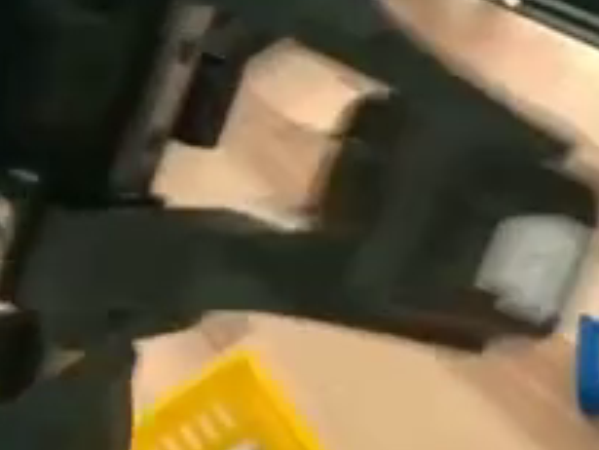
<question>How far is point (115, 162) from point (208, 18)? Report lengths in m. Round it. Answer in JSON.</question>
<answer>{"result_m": 0.04}</answer>
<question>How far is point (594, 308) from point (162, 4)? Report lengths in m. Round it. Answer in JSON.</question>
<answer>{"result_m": 0.24}</answer>
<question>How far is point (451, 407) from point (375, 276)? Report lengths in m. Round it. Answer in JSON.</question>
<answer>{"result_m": 0.21}</answer>
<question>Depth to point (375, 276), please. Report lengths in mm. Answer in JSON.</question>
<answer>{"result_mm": 160}</answer>
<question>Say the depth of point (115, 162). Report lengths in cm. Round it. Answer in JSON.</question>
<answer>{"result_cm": 20}</answer>
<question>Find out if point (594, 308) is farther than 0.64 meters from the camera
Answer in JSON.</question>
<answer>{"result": false}</answer>
